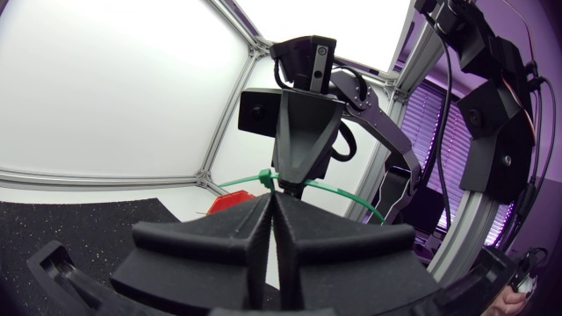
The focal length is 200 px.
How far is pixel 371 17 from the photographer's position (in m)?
0.432

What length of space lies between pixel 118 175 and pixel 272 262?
2.011 feet

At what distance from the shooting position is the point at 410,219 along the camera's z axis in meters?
1.433

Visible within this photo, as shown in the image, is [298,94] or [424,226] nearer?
[298,94]

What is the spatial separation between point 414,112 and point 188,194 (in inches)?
108.17

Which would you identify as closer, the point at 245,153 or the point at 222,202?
the point at 222,202

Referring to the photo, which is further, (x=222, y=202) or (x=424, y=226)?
(x=424, y=226)

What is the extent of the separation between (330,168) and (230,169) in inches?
18.79

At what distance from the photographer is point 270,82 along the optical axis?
942mm

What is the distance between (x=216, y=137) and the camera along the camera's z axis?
972 millimetres

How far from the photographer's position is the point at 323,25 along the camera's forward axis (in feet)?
1.908

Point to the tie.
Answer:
(329,190)

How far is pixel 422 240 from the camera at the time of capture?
4.374ft

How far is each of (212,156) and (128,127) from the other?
0.489m

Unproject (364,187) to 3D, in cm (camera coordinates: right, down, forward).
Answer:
(36.0, 17.3, 70.8)

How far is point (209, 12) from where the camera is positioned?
64.0 centimetres

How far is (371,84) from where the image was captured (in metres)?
0.769

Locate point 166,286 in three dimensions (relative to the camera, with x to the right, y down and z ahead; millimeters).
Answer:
(-19, 26, 25)
